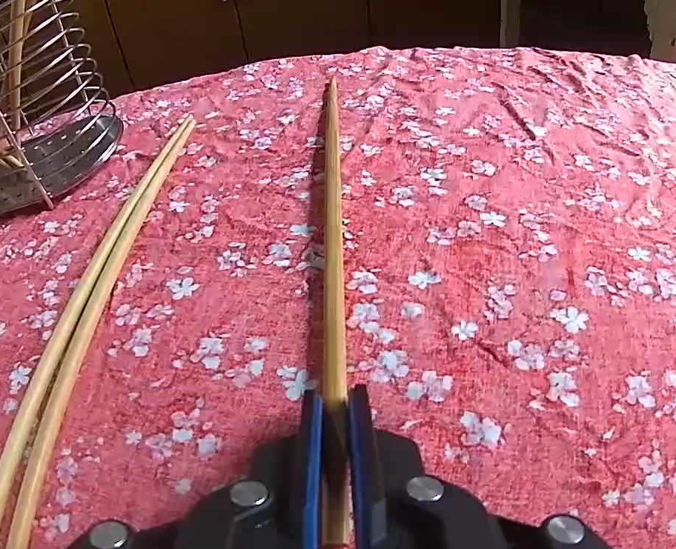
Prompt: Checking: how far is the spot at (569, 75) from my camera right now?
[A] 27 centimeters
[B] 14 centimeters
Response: A

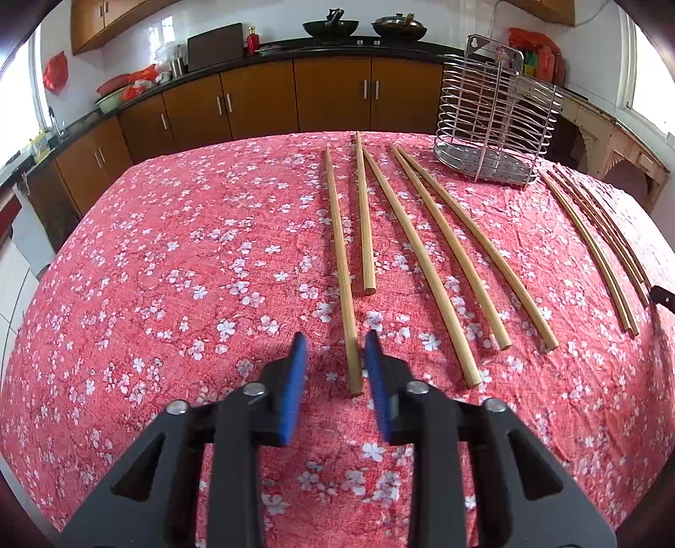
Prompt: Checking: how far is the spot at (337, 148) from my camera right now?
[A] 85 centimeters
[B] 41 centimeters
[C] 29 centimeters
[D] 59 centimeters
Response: C

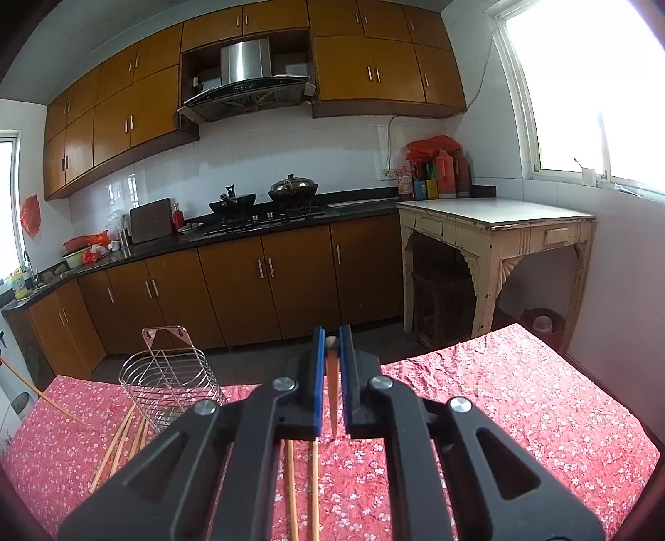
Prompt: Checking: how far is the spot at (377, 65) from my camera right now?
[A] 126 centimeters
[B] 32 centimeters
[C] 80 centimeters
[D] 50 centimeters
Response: A

